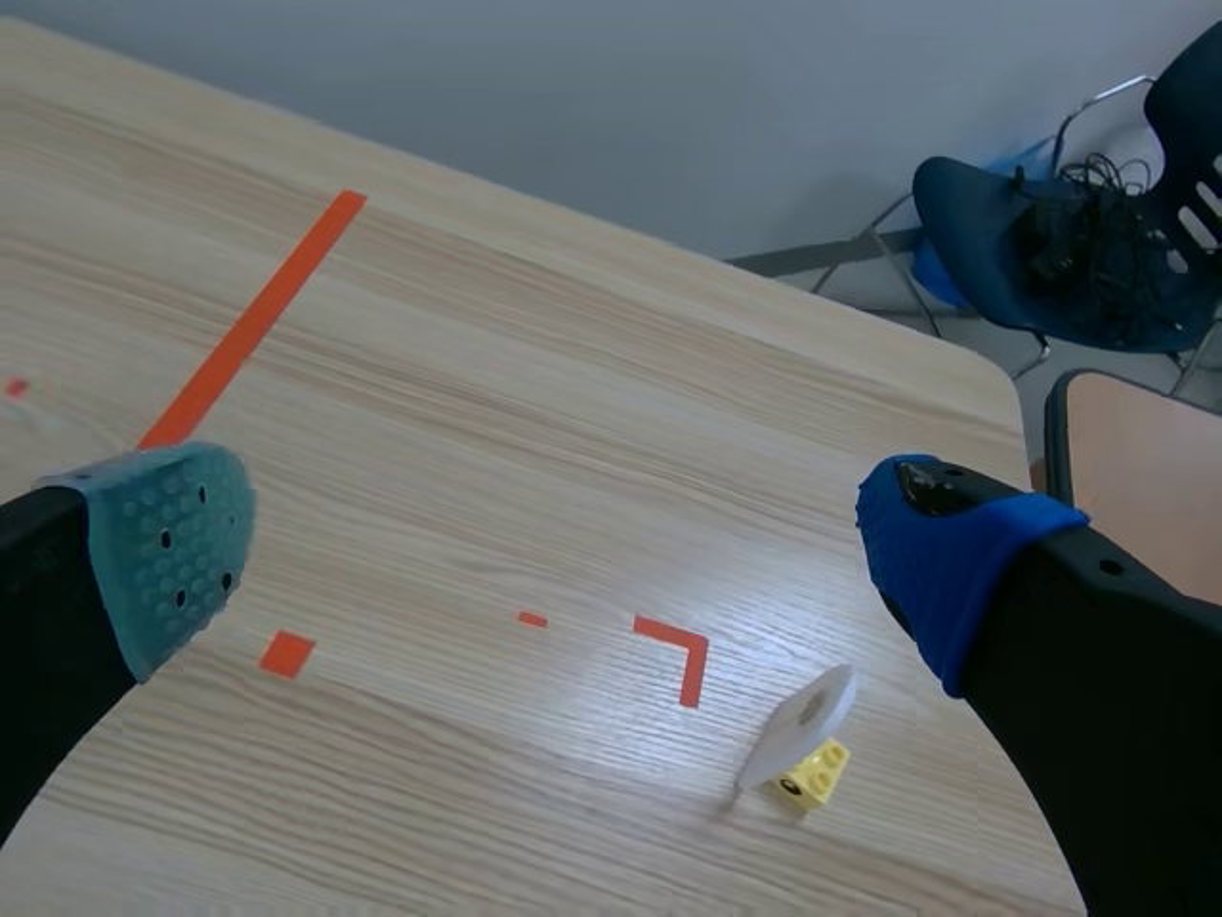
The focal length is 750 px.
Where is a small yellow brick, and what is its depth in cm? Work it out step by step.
Location: (808, 784)
Edges: (789, 798), (848, 756)
Size in pixels = sqrt((848 - 789)**2 + (798 - 756)**2) = 72 px
Physical size ~ 3.6 cm
Distance = focal length * physical size / size in pixels = 750 * 3.6 / 72 = 37.5 cm
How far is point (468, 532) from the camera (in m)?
0.42
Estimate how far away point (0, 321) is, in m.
0.41
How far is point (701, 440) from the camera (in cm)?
49.4
